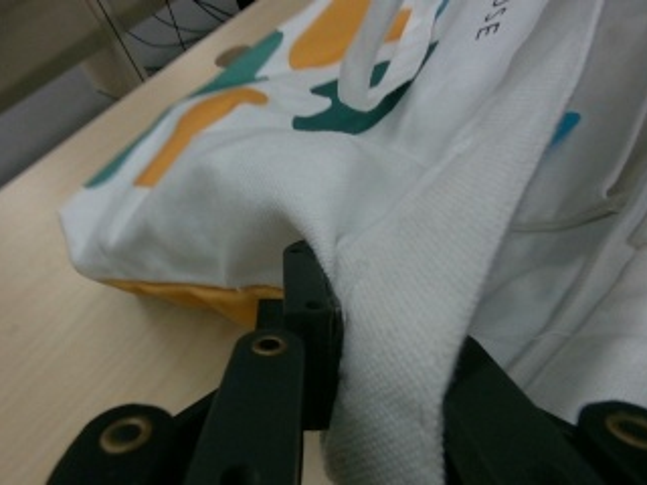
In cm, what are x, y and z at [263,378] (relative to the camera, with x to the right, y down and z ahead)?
(-0.9, 2.0, 6.4)

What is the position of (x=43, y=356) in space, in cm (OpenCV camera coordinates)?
(-19.0, 7.8, 28.5)

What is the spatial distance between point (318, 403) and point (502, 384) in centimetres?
3.4

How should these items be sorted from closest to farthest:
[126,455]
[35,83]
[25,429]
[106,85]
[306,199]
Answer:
[126,455] → [306,199] → [25,429] → [35,83] → [106,85]

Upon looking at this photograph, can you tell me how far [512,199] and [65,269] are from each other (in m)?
0.353

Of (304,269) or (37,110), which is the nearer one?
(304,269)

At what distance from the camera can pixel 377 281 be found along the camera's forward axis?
85mm

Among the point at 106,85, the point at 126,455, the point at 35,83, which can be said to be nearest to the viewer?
the point at 126,455

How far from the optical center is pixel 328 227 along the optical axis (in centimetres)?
10.8

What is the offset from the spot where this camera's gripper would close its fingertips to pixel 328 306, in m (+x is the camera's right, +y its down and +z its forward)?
(-0.001, 0.004, -0.034)

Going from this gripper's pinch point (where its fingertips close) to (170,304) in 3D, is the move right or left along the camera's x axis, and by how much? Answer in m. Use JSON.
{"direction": "left", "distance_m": 0.107}

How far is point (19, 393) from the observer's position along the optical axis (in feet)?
0.885

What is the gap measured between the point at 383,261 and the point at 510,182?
27 mm

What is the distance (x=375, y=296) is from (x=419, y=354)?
15 millimetres

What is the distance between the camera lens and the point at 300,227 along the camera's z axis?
11.5 centimetres

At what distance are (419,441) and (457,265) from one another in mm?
29

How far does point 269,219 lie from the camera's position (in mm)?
134

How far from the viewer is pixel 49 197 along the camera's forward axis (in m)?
0.406

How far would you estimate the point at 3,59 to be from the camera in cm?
135.1

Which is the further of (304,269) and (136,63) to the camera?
(136,63)

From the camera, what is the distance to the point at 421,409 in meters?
0.068

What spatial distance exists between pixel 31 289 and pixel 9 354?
5.6 cm

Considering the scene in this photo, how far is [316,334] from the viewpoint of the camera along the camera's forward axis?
0.080 meters

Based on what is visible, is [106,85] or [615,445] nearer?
[615,445]

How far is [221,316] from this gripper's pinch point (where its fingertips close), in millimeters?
186

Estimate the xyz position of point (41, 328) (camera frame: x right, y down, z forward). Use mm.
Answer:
(-203, 62, 302)

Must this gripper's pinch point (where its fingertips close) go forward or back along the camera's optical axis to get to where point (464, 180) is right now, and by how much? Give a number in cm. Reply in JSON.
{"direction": "back", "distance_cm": 2.8}
